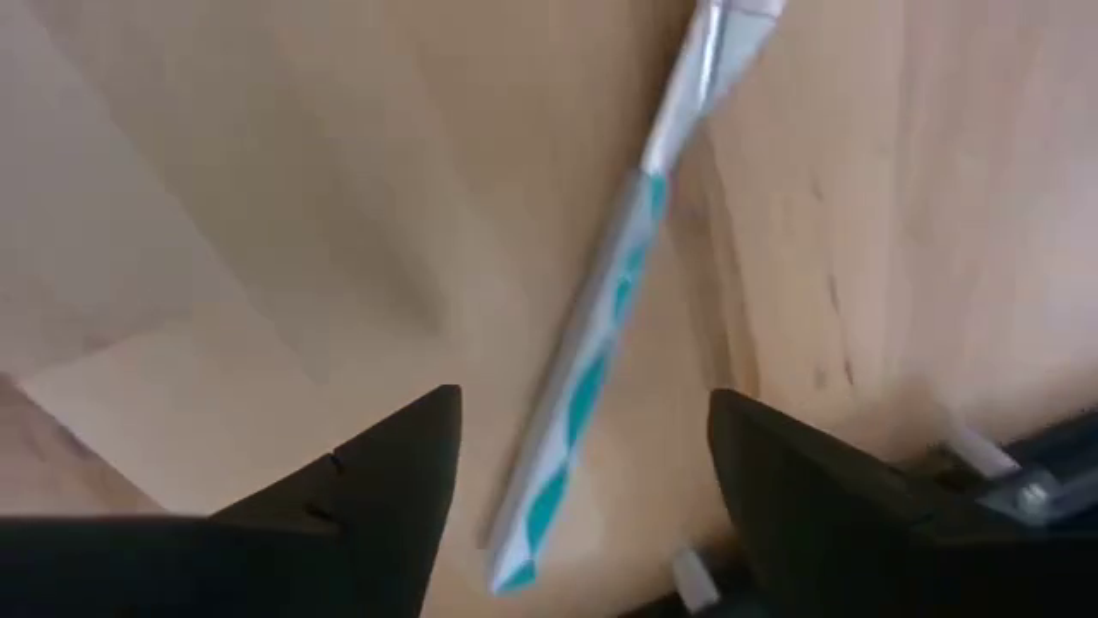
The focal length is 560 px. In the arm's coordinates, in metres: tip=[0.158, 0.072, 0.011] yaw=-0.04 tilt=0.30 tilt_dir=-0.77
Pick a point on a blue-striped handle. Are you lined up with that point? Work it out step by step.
Blue-striped handle: at (599, 359)
Going straight down, the gripper lands at: (562, 330)
Error right in the image: about 0.009 m
Error up in the image: about -0.011 m
Image right, in the arm's axes = (cos(yaw), sin(yaw)) = (cos(-0.04), sin(-0.04)) = (0.999, -0.040)
Image up, in the arm's axes = (-sin(yaw), cos(yaw)) = (0.040, 0.999)
Move = error right * image right + error up * image up = 0.009 * (0.999, -0.040) + (-0.011) * (0.040, 0.999) = (0.009, -0.011) m
Goal = tip + move = (0.158, 0.072) + (0.009, -0.011) = (0.167, 0.061) m
Length of the move = sqrt(0.009^2 + (-0.011)^2) = 0.014 m
Lined up (within 0.02 m)? 0.014 < 0.02, so yes
